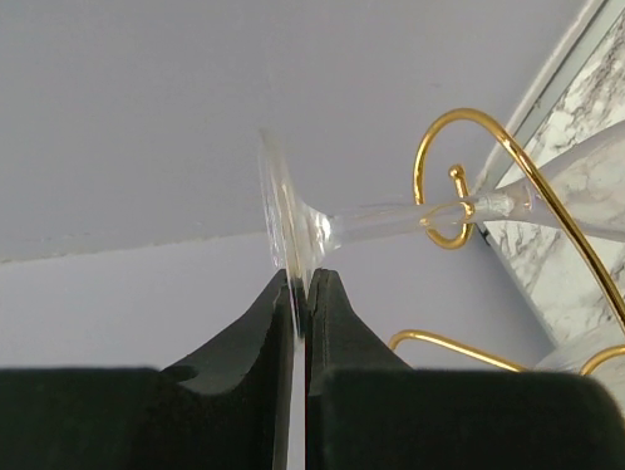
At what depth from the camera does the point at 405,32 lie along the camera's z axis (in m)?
0.455

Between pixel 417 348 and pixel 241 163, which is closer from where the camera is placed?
pixel 241 163

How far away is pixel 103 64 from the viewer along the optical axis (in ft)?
1.287

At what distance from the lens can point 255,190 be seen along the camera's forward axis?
56.0cm

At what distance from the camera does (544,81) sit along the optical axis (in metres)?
0.545

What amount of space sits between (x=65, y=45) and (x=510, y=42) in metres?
0.419

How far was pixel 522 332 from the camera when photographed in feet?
1.989

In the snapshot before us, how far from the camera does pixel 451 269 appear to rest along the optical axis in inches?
25.76

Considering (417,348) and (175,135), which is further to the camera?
(417,348)

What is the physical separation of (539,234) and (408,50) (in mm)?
266

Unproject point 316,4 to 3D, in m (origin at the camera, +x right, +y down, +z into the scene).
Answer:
(0.004, -0.194, 0.407)

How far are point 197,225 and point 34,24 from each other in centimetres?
26.9

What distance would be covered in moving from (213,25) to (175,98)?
77 millimetres

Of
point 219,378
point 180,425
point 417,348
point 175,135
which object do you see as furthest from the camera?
point 417,348

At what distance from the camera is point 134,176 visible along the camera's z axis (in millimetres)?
490

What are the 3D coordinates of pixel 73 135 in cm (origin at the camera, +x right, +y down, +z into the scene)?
(-20.9, -8.7, 43.3)

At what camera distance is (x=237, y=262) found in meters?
0.583

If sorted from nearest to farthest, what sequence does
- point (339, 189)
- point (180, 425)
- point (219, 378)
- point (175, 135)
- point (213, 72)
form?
point (180, 425), point (219, 378), point (213, 72), point (175, 135), point (339, 189)

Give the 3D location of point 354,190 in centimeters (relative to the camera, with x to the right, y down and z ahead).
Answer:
(5.3, -5.6, 61.7)

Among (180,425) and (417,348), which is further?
(417,348)

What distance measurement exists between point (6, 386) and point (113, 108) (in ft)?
1.431

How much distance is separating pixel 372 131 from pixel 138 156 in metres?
0.248

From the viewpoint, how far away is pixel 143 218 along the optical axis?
1.757ft
